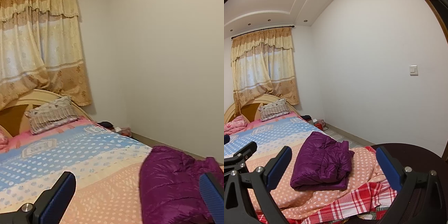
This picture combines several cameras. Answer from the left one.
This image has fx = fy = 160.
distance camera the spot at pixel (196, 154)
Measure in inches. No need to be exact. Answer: Roughly 55 in from the viewpoint.
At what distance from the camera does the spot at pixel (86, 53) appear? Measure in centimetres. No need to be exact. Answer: The camera is 211 cm from the spot at pixel (86, 53).
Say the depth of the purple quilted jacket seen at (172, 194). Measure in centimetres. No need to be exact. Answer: The depth is 27 cm.
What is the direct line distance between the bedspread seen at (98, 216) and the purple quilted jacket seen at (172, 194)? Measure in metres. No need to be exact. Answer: They're about 0.23 m apart.
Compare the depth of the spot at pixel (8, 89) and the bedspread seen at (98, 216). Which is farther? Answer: The spot at pixel (8, 89).
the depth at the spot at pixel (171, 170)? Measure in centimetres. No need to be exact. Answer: Depth: 36 cm.
